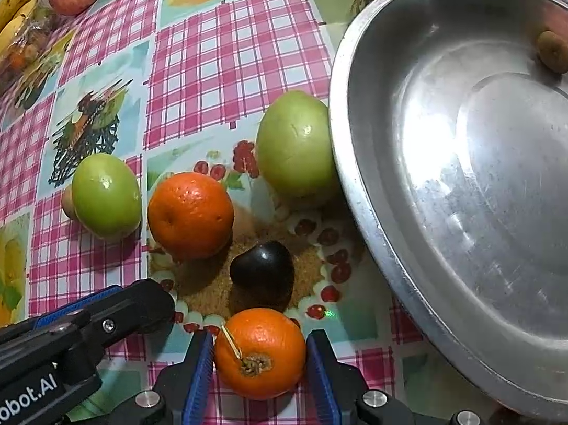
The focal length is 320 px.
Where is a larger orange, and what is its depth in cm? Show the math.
Position in the image: (190, 215)
Edge pixels: (185, 171), (196, 259)
Size in pixels = √((196 − 185)² + (259 − 171)²) = 89 px
True size ≈ 3.9 cm
Depth = focal length × true size ÷ size in pixels = 320 × 3.9 ÷ 89 = 14.0 cm
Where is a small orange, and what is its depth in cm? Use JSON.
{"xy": [259, 353], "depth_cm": 11.0}
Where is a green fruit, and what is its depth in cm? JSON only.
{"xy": [297, 152], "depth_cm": 11.3}
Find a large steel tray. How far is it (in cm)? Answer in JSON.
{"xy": [441, 316], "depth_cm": 9.2}
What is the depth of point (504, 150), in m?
0.116
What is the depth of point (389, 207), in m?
0.113
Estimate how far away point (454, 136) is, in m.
0.125
